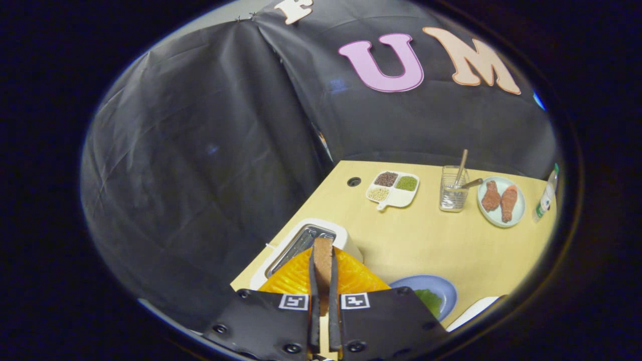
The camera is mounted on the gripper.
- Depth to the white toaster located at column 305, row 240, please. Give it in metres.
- roughly 0.293m
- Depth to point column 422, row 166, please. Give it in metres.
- roughly 0.542m
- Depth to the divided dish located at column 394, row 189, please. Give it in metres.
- roughly 0.487m
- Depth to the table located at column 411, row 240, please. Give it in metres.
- roughly 0.350m
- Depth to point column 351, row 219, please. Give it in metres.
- roughly 0.479m
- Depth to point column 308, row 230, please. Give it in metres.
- roughly 0.301m
